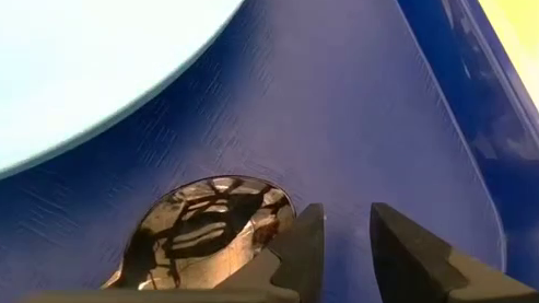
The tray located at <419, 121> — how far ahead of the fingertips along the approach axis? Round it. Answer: 5 cm.
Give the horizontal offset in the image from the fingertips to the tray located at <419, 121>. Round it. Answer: Right 3 cm.
